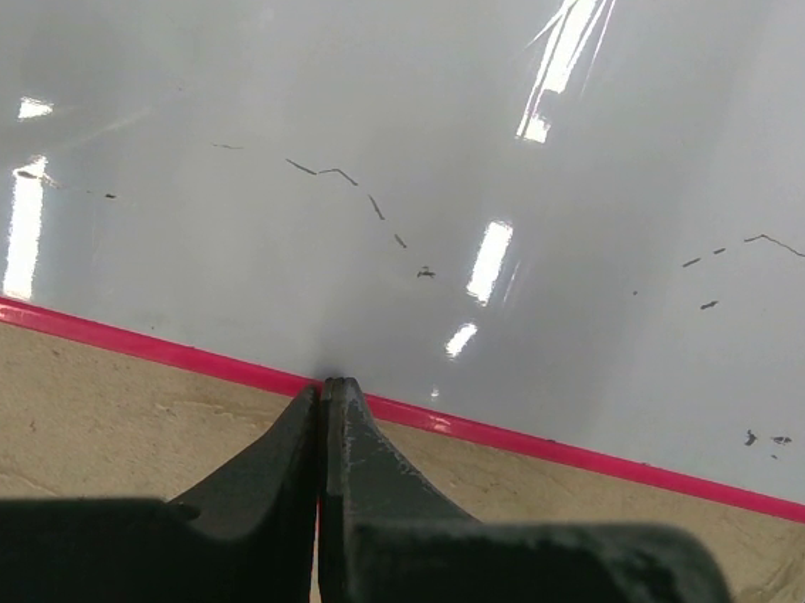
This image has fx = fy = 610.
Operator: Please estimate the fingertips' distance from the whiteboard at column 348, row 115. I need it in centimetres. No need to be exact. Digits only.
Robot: 6
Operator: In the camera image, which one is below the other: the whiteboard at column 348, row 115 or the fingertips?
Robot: the fingertips
